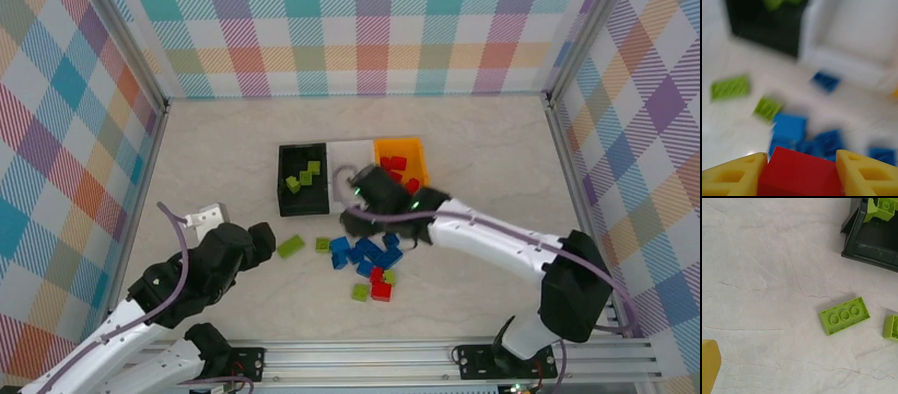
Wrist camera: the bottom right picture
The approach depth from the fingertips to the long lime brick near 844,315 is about 16.4 cm.
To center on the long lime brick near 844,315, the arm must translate right.
